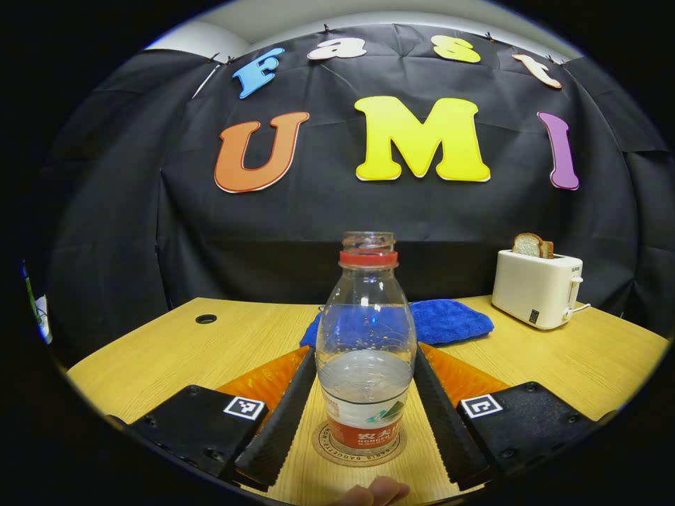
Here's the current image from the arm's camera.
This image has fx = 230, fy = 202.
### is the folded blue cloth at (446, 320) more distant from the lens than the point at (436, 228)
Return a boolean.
false

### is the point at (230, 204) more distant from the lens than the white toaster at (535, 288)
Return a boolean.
true

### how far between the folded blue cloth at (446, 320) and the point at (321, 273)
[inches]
Around 12.2 in.

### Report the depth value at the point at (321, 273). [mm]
Maybe 537 mm.

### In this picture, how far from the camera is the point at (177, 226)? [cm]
That's 60.7 cm.

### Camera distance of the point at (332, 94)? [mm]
Somewhere near 509 mm.

